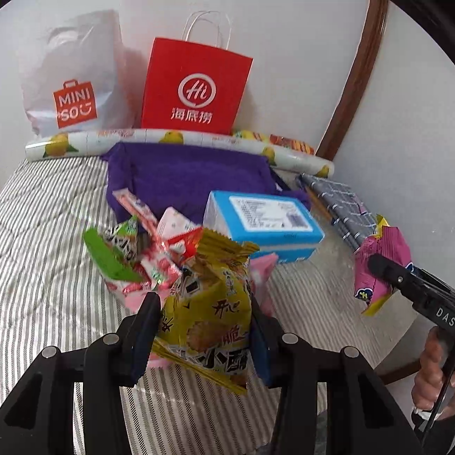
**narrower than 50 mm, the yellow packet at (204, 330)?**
Yes

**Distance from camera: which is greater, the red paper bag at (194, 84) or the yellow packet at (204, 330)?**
red paper bag

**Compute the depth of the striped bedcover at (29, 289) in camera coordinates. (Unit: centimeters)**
18.3

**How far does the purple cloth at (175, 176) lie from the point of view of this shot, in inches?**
15.4

